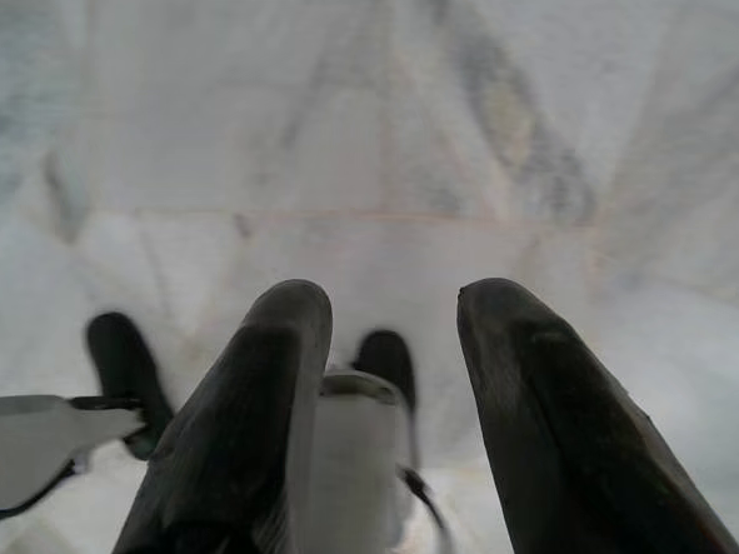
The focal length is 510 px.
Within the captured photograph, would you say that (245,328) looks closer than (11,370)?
Yes

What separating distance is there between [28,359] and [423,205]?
0.552 meters

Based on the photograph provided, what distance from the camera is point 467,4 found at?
59.5 centimetres

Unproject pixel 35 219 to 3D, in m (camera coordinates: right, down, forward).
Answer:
(-0.433, -0.075, 0.652)

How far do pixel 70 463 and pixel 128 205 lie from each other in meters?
0.318

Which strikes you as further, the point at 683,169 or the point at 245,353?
the point at 683,169

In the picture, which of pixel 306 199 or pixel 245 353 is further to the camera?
pixel 306 199

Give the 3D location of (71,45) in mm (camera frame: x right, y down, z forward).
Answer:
(-381, -296, 637)

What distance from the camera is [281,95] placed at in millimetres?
617

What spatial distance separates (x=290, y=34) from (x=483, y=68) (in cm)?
24.0

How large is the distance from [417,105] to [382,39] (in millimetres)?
92

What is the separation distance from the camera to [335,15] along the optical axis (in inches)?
23.91

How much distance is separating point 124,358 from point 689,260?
27.34 inches

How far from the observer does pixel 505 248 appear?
603 mm

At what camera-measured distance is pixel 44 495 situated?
1.397 ft

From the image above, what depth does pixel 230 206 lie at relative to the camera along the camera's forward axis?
0.630 m

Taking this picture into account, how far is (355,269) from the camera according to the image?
619mm

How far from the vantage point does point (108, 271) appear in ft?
2.127

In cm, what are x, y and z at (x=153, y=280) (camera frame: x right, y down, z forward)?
(-27.6, 0.5, 64.4)

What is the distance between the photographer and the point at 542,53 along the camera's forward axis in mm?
591

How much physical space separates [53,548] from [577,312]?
2.423 ft
